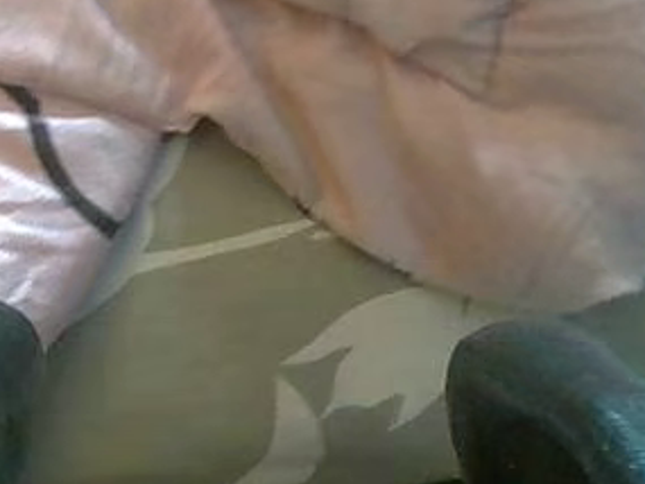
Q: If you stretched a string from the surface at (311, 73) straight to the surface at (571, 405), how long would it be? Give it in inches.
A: ~5.3 inches.
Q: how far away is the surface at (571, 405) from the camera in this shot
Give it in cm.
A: ~7.8 centimetres.
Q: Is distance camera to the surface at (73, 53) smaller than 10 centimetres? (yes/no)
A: No.
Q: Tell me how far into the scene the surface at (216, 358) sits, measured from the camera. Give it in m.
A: ~0.226 metres.
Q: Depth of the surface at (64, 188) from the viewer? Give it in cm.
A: ~20.6 centimetres.
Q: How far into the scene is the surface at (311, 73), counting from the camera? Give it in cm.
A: ~20.2 centimetres.
